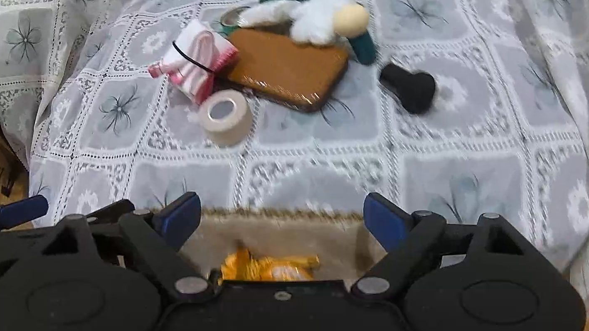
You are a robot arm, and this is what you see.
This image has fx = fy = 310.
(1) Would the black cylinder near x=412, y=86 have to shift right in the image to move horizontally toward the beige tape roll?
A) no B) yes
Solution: A) no
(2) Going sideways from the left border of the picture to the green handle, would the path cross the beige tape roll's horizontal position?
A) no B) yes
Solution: B) yes
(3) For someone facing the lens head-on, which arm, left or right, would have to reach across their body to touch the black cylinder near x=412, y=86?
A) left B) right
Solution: B) right
